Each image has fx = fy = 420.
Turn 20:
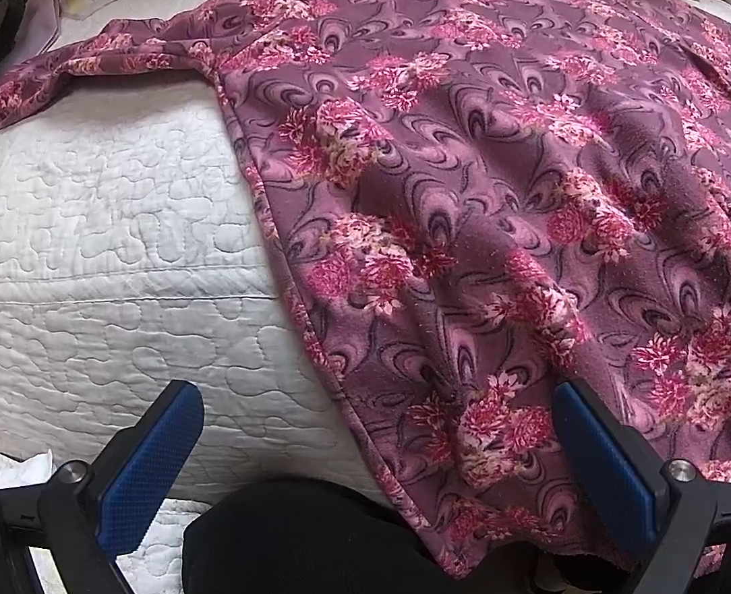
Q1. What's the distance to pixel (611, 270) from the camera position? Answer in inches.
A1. About 7.5 inches

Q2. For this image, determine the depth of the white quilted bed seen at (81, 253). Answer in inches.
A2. About 8.6 inches

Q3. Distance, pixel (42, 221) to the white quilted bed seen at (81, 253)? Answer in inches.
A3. About 2.3 inches

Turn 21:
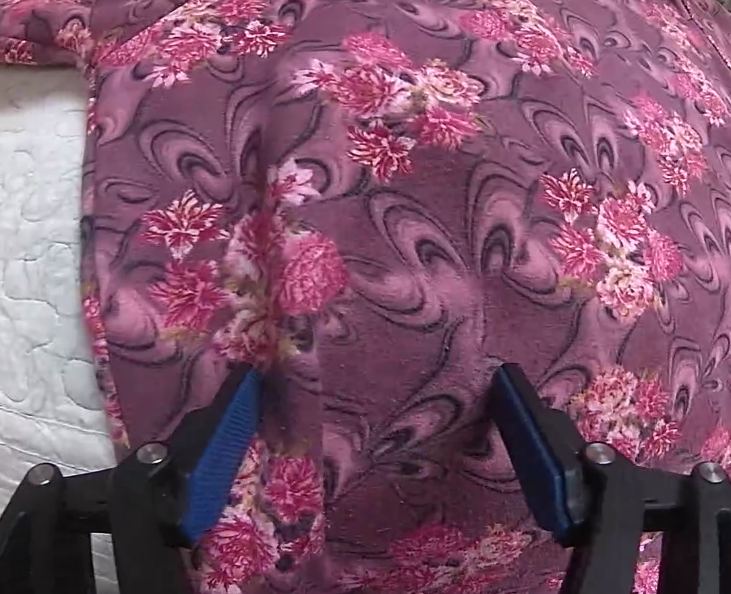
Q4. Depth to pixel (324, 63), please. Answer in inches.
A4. About 5.5 inches

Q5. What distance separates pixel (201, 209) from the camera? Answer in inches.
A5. About 5.0 inches

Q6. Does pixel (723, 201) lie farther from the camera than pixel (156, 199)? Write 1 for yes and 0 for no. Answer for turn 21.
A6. 1

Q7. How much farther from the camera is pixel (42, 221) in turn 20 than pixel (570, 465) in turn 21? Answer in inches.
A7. 6.1 inches

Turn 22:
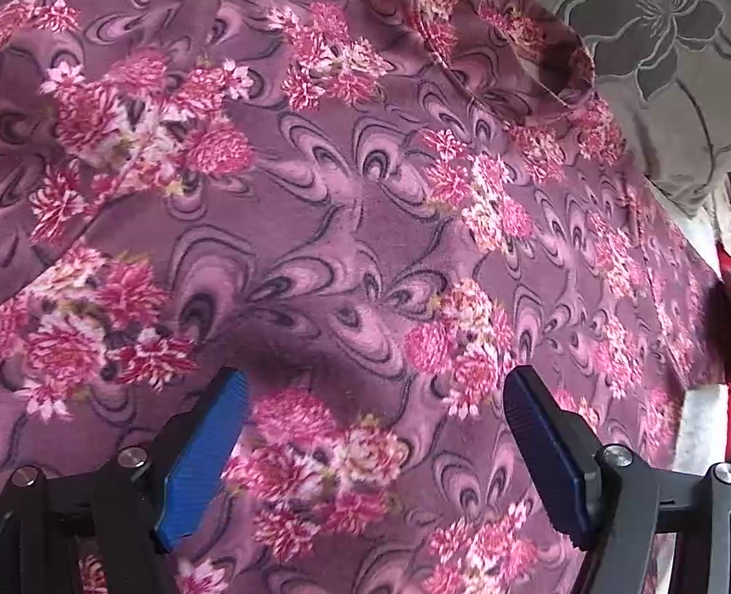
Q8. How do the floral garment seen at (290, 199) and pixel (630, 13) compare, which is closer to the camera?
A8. The floral garment seen at (290, 199)

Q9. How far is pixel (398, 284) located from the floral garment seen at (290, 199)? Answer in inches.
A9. About 2.0 inches

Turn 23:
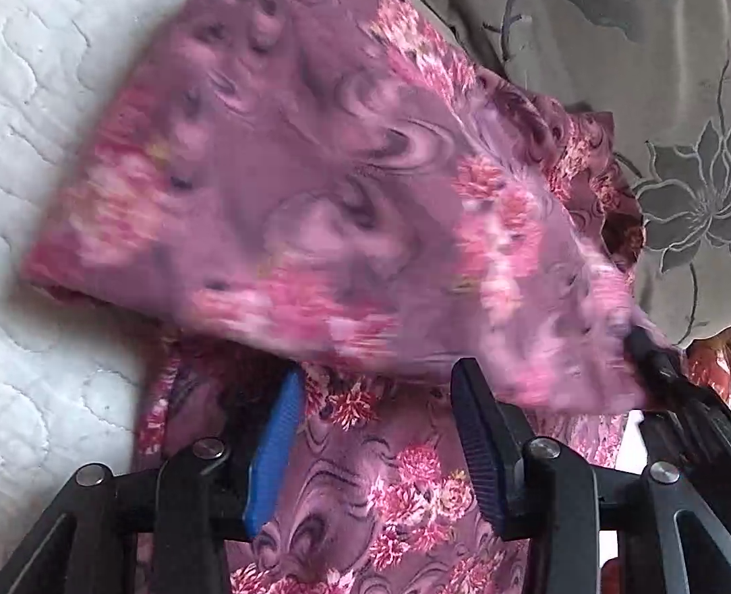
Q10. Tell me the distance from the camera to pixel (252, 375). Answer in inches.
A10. About 5.0 inches

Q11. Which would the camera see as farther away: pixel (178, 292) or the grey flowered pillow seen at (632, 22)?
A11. The grey flowered pillow seen at (632, 22)

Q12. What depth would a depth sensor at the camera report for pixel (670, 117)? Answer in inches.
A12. About 9.6 inches

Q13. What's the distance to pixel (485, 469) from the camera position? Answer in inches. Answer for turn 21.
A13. About 5.1 inches

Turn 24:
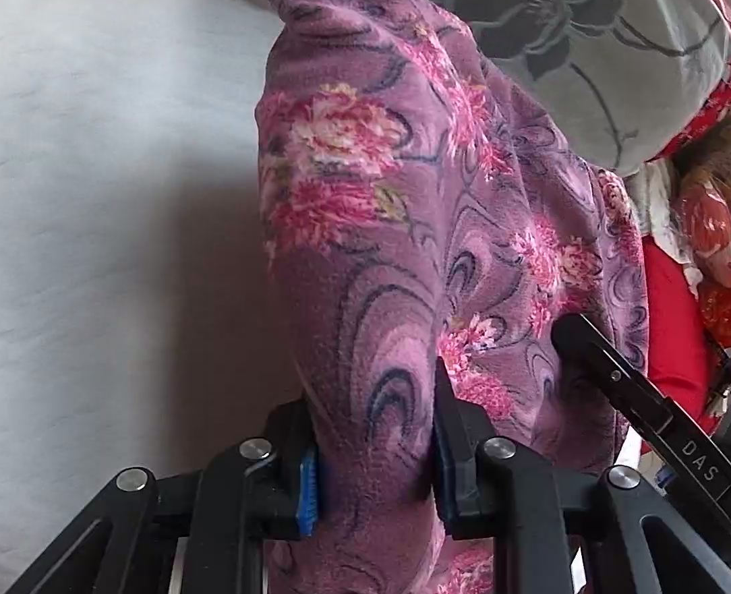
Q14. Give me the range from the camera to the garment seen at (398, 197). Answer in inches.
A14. About 3.6 inches

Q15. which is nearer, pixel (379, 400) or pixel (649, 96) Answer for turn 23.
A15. Pixel (379, 400)

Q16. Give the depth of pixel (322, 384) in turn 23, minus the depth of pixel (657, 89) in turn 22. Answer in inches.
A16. -3.8 inches

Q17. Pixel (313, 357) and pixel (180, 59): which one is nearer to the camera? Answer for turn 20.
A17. Pixel (313, 357)

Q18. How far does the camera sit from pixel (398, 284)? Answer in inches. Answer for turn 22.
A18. About 6.1 inches

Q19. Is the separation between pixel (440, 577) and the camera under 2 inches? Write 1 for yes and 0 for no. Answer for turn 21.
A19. 0

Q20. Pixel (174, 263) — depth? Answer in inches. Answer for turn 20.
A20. About 8.4 inches

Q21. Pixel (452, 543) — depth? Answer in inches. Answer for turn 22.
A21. About 5.9 inches

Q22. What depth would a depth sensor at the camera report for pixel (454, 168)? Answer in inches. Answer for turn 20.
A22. About 8.8 inches

